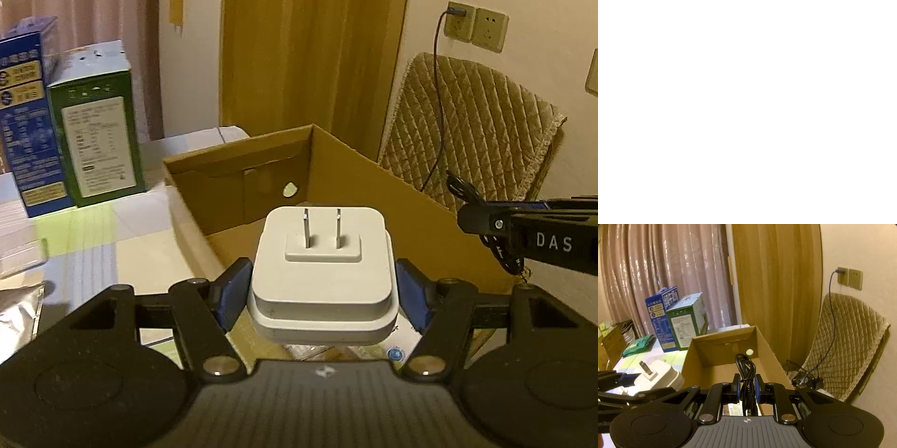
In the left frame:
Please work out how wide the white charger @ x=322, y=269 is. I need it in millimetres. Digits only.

56

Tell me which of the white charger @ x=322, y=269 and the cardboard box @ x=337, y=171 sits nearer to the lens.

white charger

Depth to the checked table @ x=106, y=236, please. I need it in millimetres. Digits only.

419

